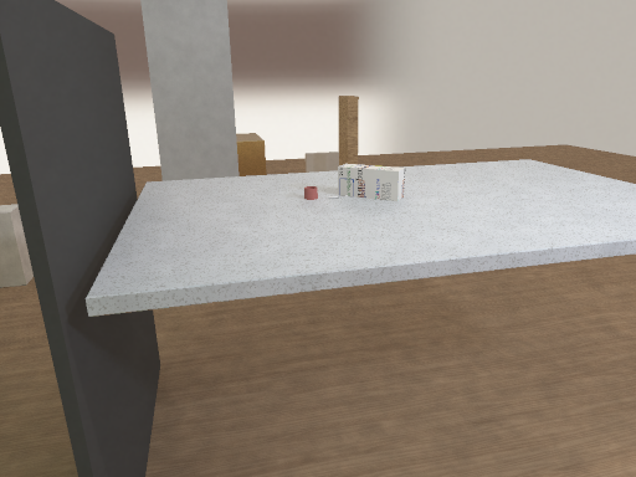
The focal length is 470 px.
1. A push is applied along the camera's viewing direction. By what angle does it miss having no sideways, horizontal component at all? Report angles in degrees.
roughly 72 degrees
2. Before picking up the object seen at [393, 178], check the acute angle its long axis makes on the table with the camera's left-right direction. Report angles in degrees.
roughly 28 degrees
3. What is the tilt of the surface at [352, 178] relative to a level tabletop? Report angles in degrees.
roughly 90 degrees
